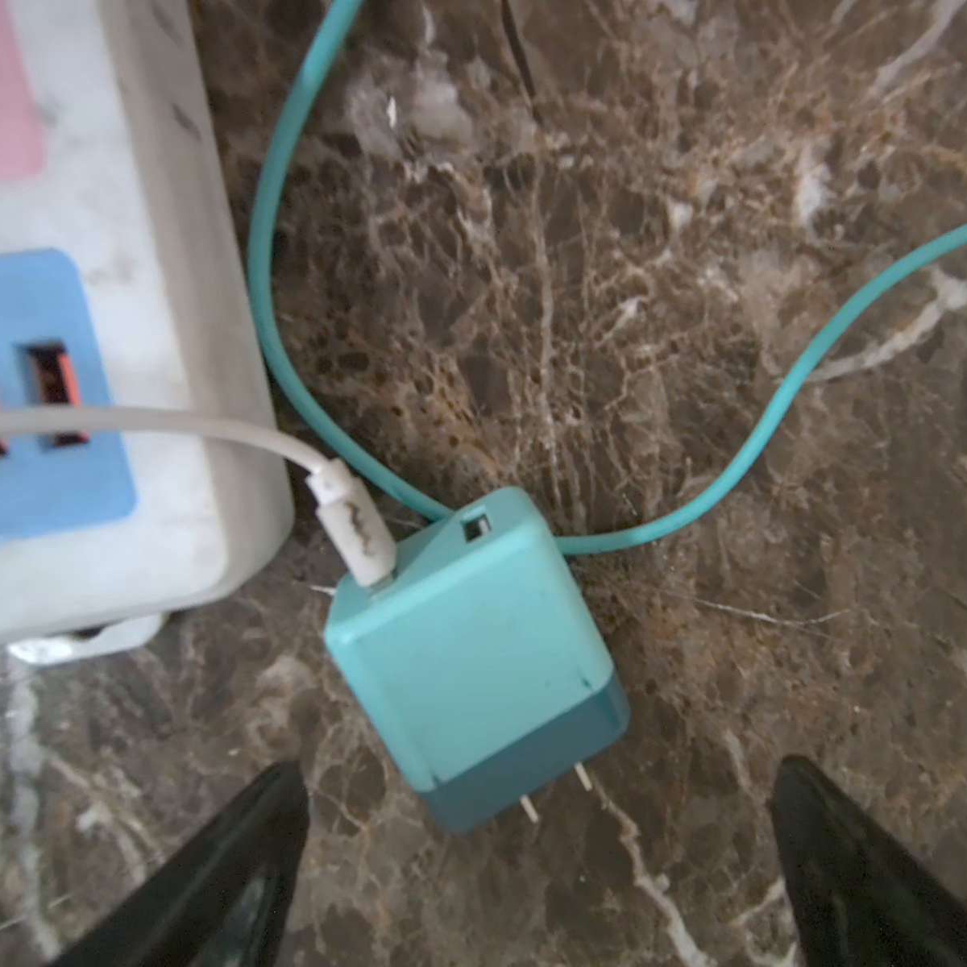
I want to know how far the teal charger is from the camera. Report lengths in cm. Round it.
Answer:
9
Please estimate how far the white power strip at pixel 122,206 lies ahead of the gripper tips along its pointing axis. Report lengths in cm. Round it.
Answer:
2
What movement along the gripper's own three axes takes its tips to the long power strip at pixel 3,243 (cm)? Round it.
Answer:
left: 7, up: 8, forward: 1
How much do the fingers need to go left or right to get in line with the white power strip at pixel 122,206 (cm)? Round it.
Answer:
left: 5
Looking through the gripper camera, what's the vertical distance between the gripper's aim line and the teal charger (cm)? Round it.
Answer:
up: 2
